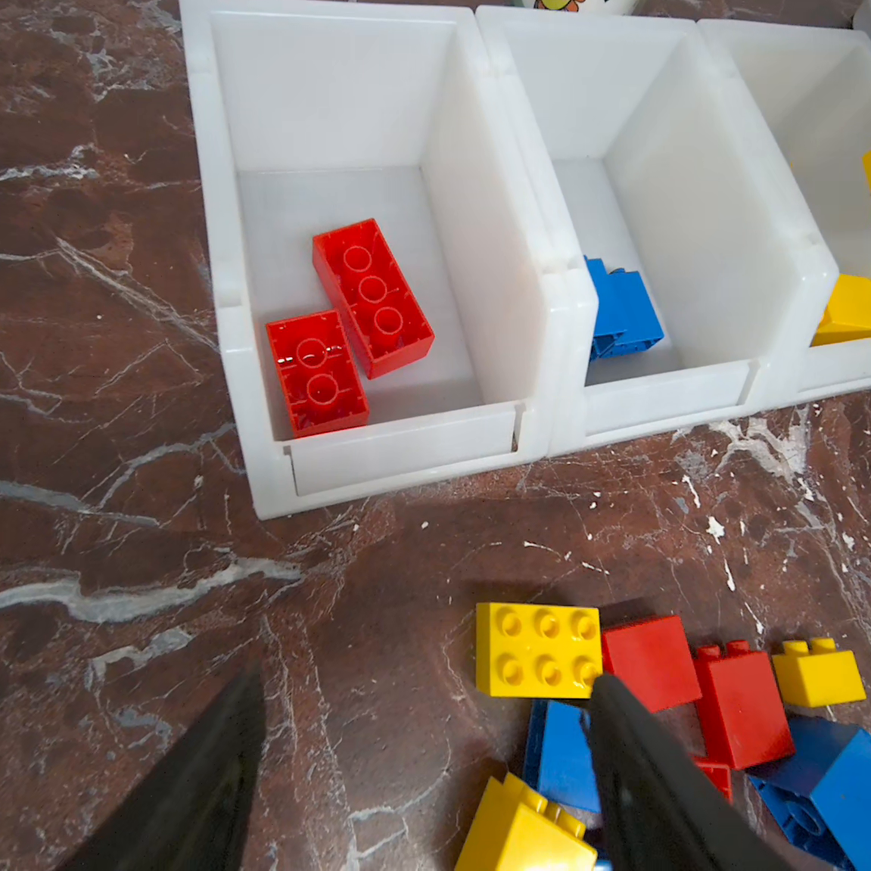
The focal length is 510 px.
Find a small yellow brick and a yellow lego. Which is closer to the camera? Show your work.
Small yellow brick: at (818, 676), depth ≈ 23.1 cm
Yellow lego: at (541, 657), depth ≈ 20.3 cm
Compare the depths: 20.3 < 23.1
Answer: yellow lego
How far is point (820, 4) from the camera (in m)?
0.448
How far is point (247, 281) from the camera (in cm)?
16.4
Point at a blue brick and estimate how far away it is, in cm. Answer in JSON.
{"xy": [833, 793], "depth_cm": 20.0}
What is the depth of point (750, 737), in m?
0.216
